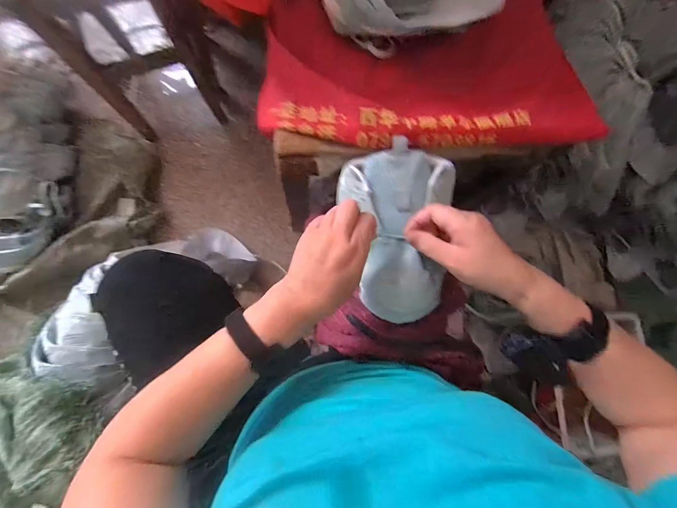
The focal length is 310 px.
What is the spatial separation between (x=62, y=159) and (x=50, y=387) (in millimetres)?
585

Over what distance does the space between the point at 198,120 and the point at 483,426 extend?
3.146ft

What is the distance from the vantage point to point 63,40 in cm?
54.2

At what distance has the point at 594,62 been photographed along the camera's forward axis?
55.2cm

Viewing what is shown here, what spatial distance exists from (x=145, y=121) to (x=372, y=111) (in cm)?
72.1

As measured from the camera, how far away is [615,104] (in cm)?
54.0

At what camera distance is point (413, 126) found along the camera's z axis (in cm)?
38.9

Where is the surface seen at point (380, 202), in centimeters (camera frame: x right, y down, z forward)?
(5.2, -6.3, 38.1)

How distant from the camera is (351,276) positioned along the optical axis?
323 mm

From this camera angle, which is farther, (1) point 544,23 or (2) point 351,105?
(1) point 544,23

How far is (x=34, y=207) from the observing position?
72.0cm

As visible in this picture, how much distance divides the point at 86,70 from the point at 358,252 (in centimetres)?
68.4

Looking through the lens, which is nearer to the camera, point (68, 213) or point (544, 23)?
point (544, 23)

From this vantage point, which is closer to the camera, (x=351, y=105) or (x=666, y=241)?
(x=351, y=105)

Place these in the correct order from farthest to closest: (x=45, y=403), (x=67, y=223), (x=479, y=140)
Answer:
1. (x=67, y=223)
2. (x=45, y=403)
3. (x=479, y=140)

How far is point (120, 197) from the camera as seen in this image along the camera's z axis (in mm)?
793

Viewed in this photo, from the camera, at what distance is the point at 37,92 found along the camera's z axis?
0.76 m

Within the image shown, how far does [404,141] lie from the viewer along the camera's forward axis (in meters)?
0.37

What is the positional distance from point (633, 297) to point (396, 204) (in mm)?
854

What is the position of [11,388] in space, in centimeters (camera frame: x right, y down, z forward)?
(-52.0, 21.4, 49.4)

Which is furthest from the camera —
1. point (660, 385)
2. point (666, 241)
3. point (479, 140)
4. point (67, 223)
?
point (67, 223)

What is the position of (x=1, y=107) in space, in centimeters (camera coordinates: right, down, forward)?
(-74.1, -32.2, 68.2)

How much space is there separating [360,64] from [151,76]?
80.3 centimetres
